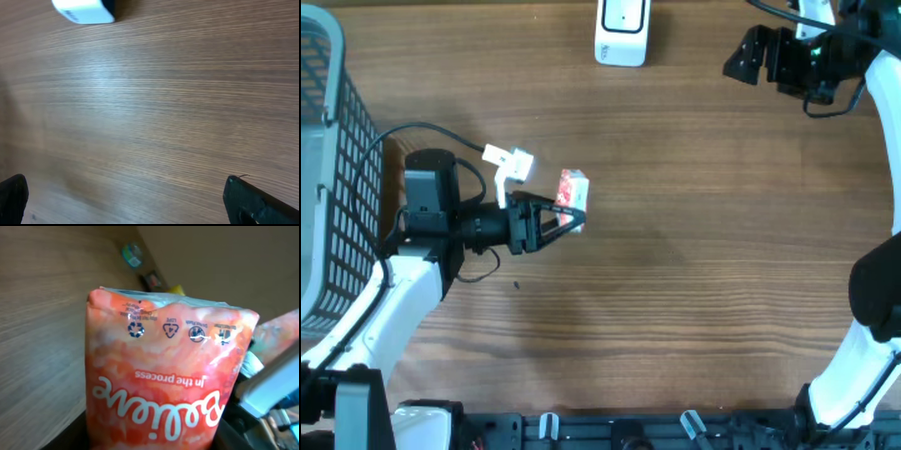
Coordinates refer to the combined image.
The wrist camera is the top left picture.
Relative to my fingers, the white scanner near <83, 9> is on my left.
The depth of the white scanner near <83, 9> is 29.9 centimeters.
